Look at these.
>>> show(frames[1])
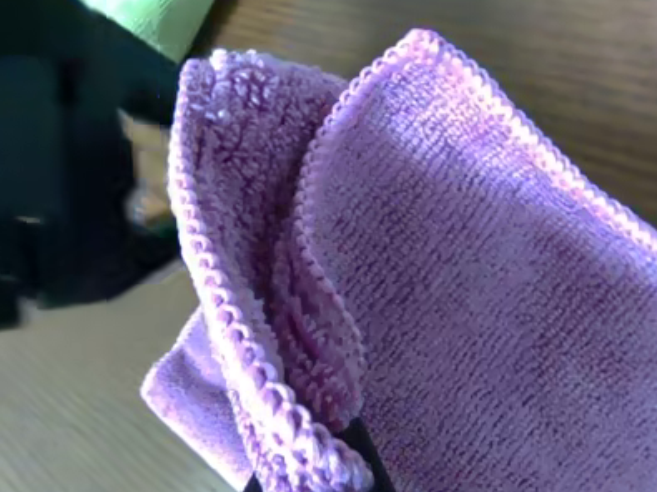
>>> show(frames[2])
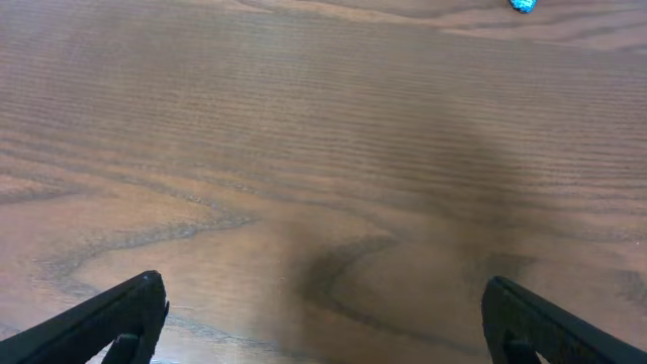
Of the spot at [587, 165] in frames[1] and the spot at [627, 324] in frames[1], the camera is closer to the spot at [627, 324] in frames[1].
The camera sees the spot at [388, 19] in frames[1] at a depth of 242 mm.
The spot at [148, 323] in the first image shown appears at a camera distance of 243 mm.
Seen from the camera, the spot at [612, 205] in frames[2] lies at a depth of 196 mm.
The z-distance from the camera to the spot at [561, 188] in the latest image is 201 mm.
